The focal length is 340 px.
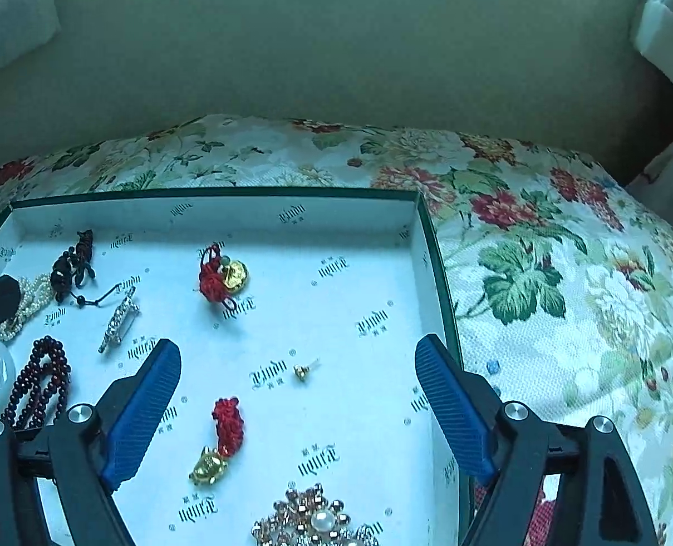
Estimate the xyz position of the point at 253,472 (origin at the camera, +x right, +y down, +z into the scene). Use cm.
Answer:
(-3.5, 9.0, 13.1)

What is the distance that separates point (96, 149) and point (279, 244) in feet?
1.042

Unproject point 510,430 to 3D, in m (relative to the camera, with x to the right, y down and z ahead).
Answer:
(0.045, 0.040, 0.072)

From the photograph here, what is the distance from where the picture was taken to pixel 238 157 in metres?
0.278

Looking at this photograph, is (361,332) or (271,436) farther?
(361,332)

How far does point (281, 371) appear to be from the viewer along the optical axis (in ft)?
0.532

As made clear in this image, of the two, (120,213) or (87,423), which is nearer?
(87,423)

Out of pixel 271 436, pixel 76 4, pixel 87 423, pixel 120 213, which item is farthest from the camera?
pixel 76 4

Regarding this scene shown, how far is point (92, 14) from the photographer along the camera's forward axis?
243mm

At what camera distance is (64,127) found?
343 millimetres

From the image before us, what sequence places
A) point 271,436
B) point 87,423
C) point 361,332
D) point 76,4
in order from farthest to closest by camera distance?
point 76,4 > point 361,332 > point 271,436 > point 87,423

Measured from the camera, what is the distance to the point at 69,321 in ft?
0.546

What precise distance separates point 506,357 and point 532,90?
40.2cm

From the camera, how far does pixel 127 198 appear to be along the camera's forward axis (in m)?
0.195

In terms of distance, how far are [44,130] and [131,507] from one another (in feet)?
1.711

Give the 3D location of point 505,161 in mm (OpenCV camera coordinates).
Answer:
(188, -117, 326)

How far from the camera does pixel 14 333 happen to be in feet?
0.493

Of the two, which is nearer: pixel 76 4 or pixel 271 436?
pixel 271 436

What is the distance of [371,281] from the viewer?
0.198 m

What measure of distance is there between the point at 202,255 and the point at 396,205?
0.124 meters

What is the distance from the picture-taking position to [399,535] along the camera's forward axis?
0.115 metres

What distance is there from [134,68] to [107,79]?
0.045 meters

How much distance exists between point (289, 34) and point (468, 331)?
35.4 cm
